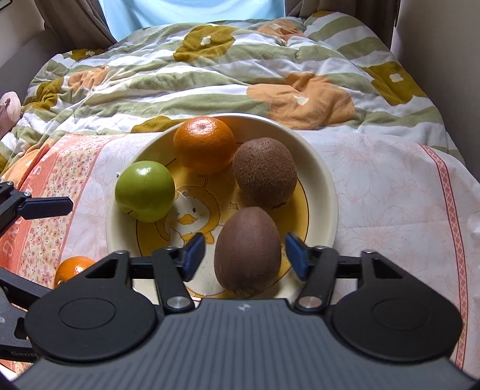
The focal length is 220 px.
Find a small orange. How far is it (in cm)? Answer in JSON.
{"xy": [204, 142], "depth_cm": 19.2}
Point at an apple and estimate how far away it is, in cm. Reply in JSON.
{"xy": [145, 186], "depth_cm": 17.1}
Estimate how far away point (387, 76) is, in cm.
57.1
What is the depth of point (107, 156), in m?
0.27
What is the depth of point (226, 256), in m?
0.14
